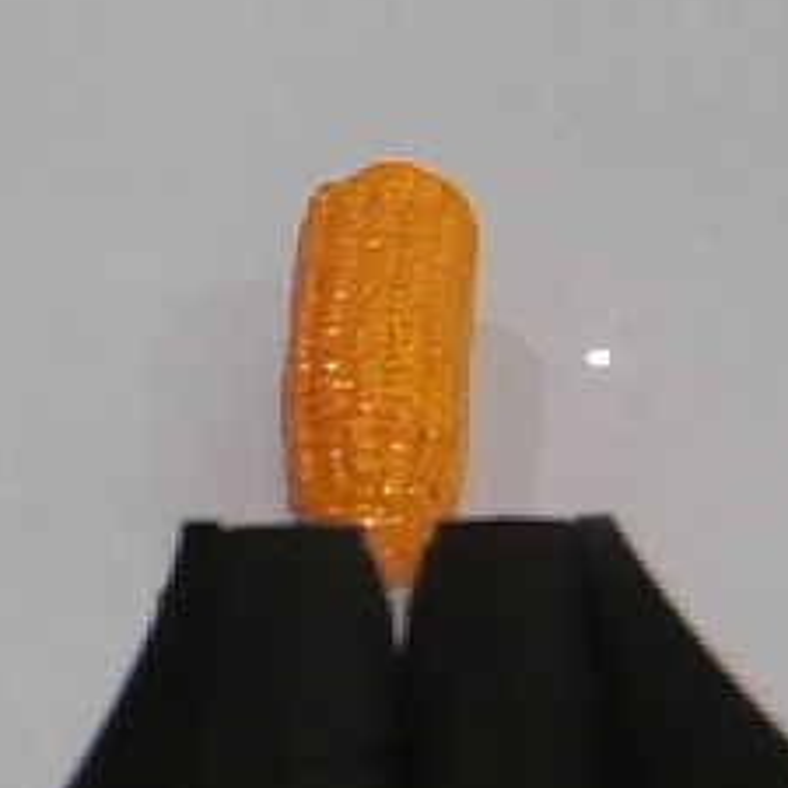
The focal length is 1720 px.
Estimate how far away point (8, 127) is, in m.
0.58
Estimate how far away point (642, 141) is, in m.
0.52
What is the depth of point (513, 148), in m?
0.53
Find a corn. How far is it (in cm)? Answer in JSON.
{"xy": [390, 239], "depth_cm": 40.9}
